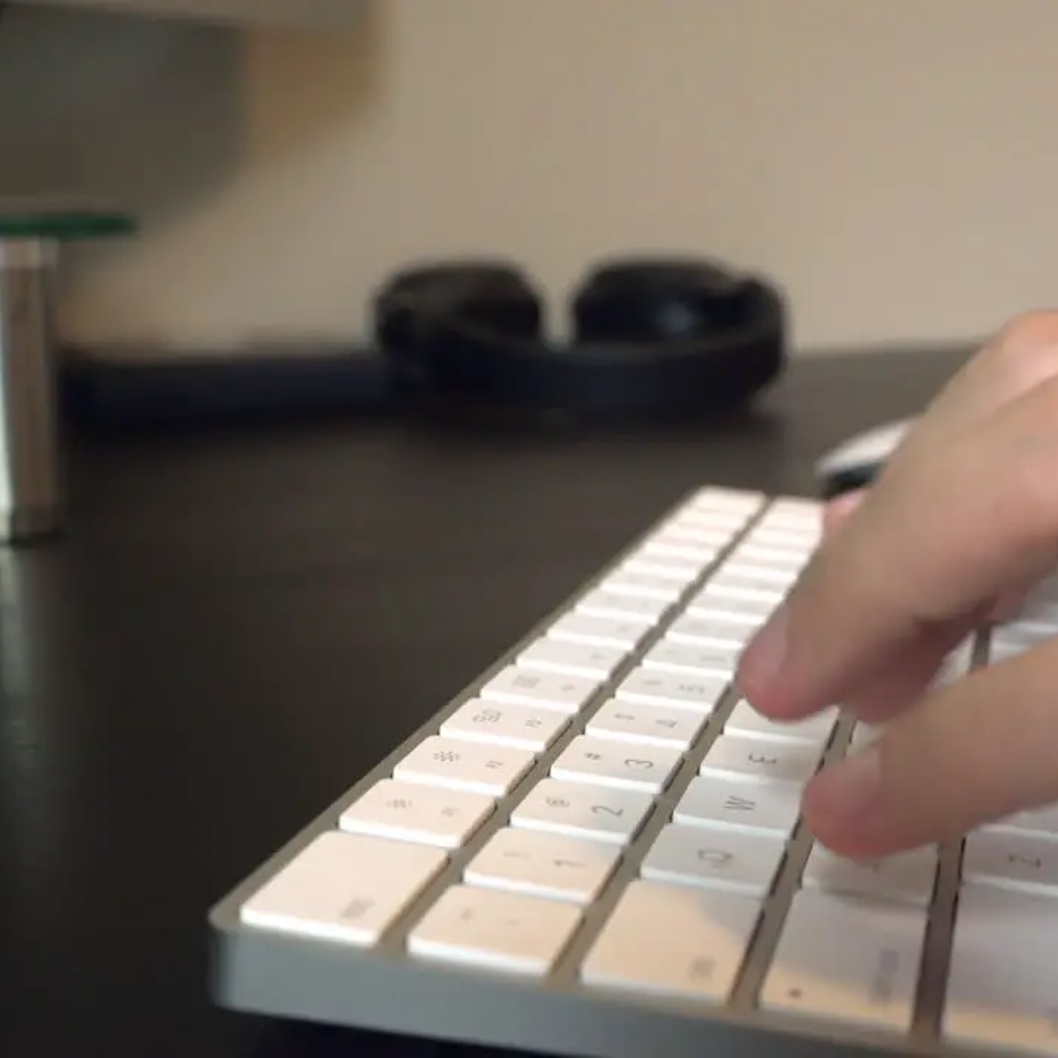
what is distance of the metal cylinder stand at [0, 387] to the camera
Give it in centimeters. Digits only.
72.8
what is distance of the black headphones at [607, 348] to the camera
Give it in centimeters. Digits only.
97.3
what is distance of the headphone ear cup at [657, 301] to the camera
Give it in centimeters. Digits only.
103.6
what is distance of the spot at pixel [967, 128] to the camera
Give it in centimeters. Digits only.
118.3
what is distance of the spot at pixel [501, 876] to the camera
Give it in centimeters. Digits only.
46.4
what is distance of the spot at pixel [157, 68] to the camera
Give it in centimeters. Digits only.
107.3
